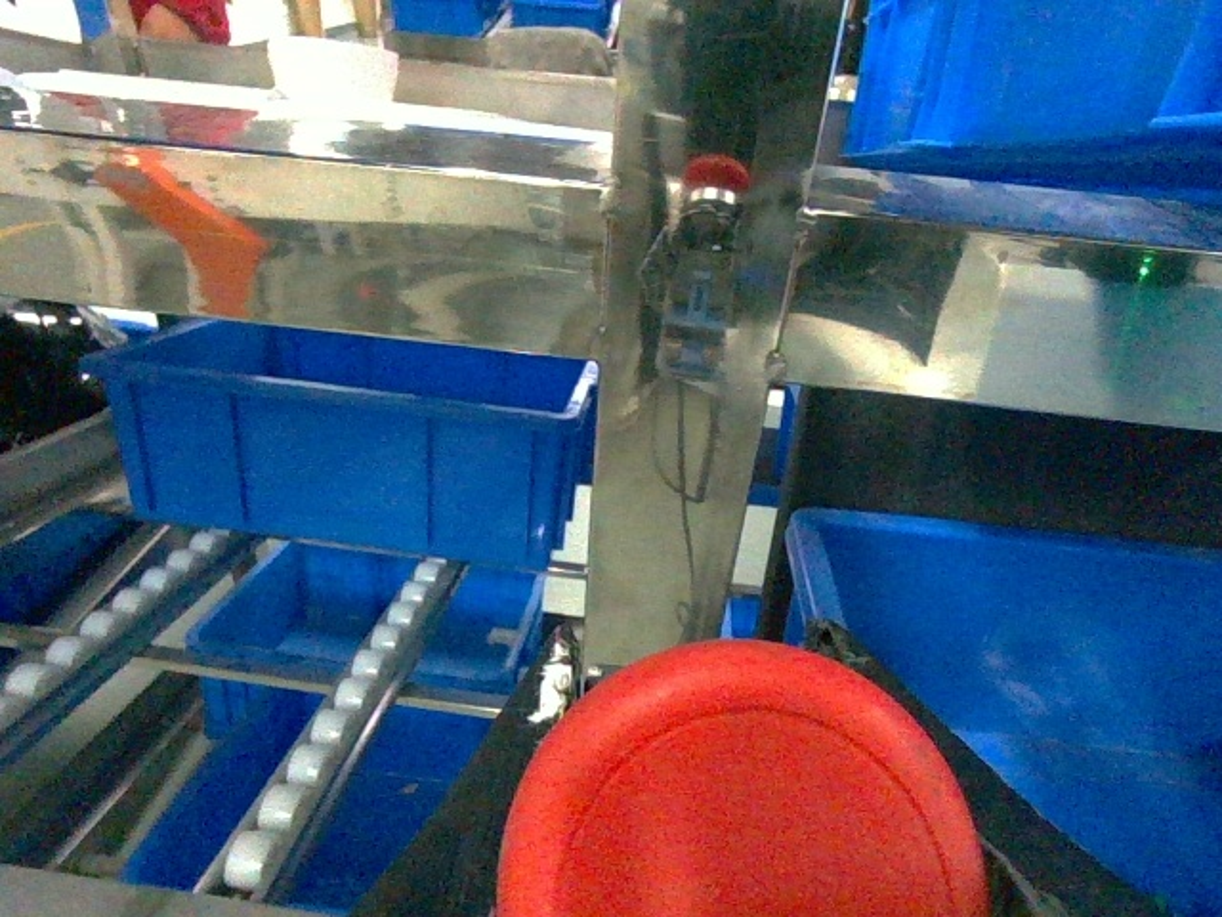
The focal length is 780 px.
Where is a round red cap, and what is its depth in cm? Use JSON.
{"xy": [741, 784], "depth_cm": 6.3}
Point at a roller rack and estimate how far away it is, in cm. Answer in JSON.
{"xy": [344, 717], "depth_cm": 54.1}
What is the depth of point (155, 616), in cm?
65.5
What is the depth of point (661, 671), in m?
0.065
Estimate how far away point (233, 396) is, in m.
0.686
